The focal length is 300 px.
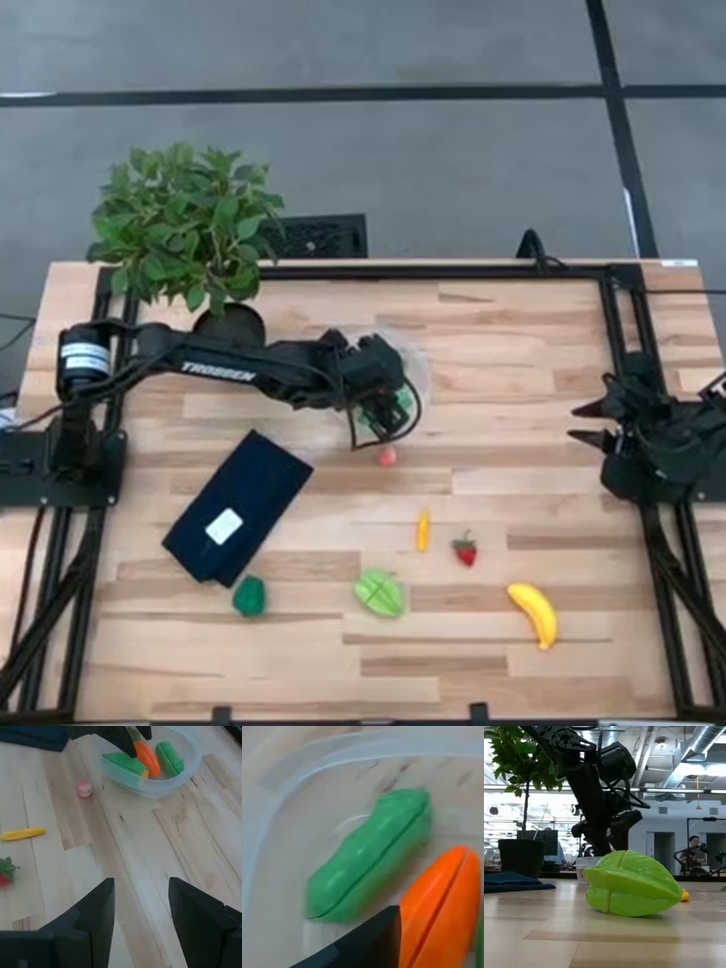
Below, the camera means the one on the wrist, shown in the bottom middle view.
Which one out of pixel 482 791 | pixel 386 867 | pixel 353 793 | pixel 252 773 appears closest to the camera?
pixel 386 867

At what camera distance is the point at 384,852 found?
0.471 ft

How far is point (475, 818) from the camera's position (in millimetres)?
168

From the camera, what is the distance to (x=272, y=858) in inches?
7.78

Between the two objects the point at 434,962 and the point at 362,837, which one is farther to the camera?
the point at 362,837

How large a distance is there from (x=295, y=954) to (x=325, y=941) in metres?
0.020

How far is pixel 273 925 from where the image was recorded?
0.601 ft

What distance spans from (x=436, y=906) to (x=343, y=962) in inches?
2.46

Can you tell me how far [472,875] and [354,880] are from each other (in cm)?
5.5

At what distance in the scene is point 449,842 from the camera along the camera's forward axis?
0.165 metres

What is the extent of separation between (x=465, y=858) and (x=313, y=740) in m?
0.142

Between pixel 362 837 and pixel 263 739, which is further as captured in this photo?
pixel 263 739

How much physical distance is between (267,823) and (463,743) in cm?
13.5

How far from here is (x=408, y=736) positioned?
0.201 m

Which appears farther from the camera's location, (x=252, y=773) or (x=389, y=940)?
(x=252, y=773)

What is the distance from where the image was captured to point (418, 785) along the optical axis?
0.187 metres

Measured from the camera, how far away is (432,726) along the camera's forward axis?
0.652ft

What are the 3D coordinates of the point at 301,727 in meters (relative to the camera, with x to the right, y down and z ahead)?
(-0.040, -0.082, 0.226)

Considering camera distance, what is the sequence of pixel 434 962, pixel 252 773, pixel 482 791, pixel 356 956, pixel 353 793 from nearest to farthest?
pixel 356 956
pixel 434 962
pixel 482 791
pixel 353 793
pixel 252 773

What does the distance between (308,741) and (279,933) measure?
0.128m

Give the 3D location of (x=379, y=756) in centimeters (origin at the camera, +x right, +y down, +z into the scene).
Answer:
(1.2, -5.9, 20.2)

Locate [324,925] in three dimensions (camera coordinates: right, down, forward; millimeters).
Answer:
(-20, 43, 169)

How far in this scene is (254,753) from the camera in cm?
22.8
